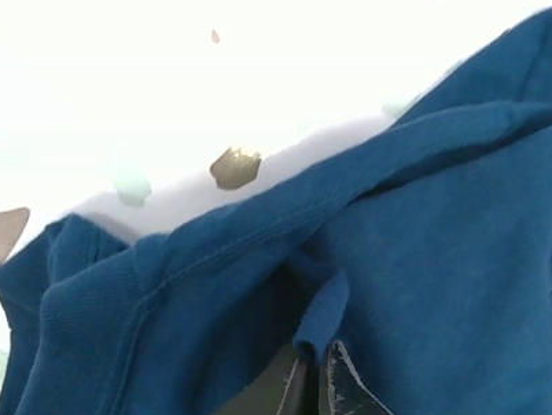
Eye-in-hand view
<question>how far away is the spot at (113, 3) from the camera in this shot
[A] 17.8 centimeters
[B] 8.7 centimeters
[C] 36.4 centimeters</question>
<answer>[A] 17.8 centimeters</answer>
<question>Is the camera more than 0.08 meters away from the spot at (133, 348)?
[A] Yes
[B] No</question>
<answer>[A] Yes</answer>
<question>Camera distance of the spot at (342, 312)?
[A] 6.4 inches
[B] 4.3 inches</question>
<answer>[A] 6.4 inches</answer>
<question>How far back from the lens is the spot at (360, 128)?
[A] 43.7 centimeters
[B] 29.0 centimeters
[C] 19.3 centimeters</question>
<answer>[C] 19.3 centimeters</answer>
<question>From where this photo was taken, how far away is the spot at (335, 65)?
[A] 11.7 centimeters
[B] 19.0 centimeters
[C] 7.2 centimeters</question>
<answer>[B] 19.0 centimeters</answer>
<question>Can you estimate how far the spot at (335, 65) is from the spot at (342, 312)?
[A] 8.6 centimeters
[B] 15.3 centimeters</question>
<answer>[A] 8.6 centimeters</answer>
